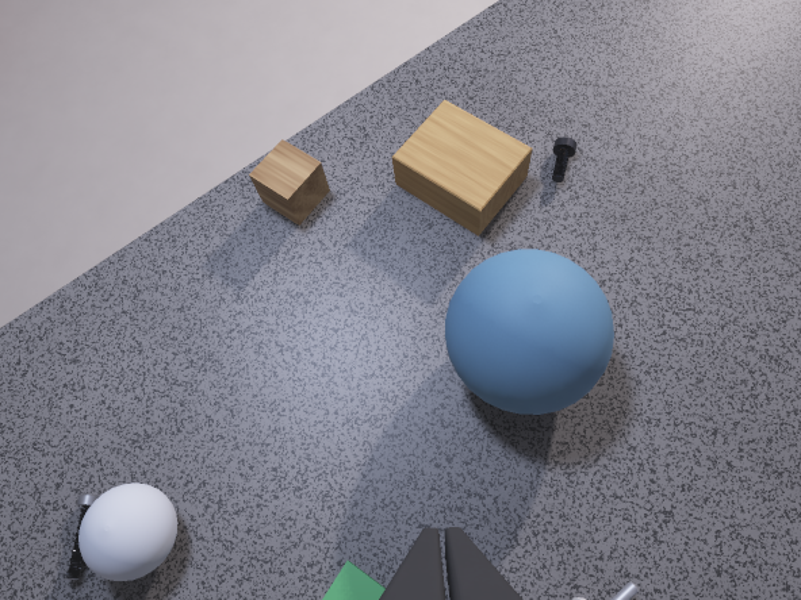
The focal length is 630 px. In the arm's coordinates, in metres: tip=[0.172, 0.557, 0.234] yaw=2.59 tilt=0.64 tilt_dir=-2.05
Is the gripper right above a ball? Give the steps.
Ball: pixel (529, 331)
Where the gripper would land, going straight down: (447, 558)
Gap right in the image ≈ 0.033 m
Gap up in the image ≈ 0.072 m
Image right, in the arm's axes = (cos(yaw), sin(yaw)) = (cos(2.59), sin(2.59)) = (-0.852, 0.524)
Image up, in the arm's axes = (-sin(yaw), cos(yaw)) = (-0.524, -0.852)
Move = gap right × image right + gap up × image up = 0.033 × (-0.852, 0.524) + 0.072 × (-0.524, -0.852) = (-0.066, -0.044) m
New position = tip + move = (0.172, 0.557) + (-0.066, -0.044) = (0.106, 0.513) m
Distance to move = √((-0.066)² + (-0.044)²) = 0.079 m
Lined up (within 0.02 m)? 0.079 ≥ 0.02, so no
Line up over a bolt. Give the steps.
Bolt: pixel (75, 556)
Where the gripper would land, going straight down: (447, 558)
Gap right in the image ≈ -0.153 m
Gap up in the image ≈ 0.004 m
Image right, in the arm's axes = (cos(yaw), sin(yaw)) = (cos(2.59), sin(2.59)) = (-0.852, 0.524)
Image up, in the arm's axes = (-sin(yaw), cos(yaw)) = (-0.524, -0.852)
Move = gap right × image right + gap up × image up = -0.153 × (-0.852, 0.524) + 0.004 × (-0.524, -0.852) = (0.128, -0.084) m
New position = tip + move = (0.172, 0.557) + (0.128, -0.084) = (0.300, 0.473) m
Distance to move = √(0.128² + (-0.084)²) = 0.153 m
Lined up to begin with (within 0.02 m)? 0.153 ≥ 0.02, so no
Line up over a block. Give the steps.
Block: pixel (462, 166)
Where the gripper would land, going straight down: (447, 558)
Gap right in the image ≈ 0.016 m
Gap up in the image ≈ 0.171 m
Image right, in the arm's axes = (cos(yaw), sin(yaw)) = (cos(2.59), sin(2.59)) = (-0.852, 0.524)
Image up, in the arm's axes = (-sin(yaw), cos(yaw)) = (-0.524, -0.852)
Move = gap right × image right + gap up × image up = 0.016 × (-0.852, 0.524) + 0.171 × (-0.524, -0.852) = (-0.103, -0.137) m
New position = tip + move = (0.172, 0.557) + (-0.103, -0.137) = (0.069, 0.420) m
Distance to move = √((-0.103)² + (-0.137)²) = 0.171 m
Lined up to begin with (within 0.02 m)? 0.171 ≥ 0.02, so no
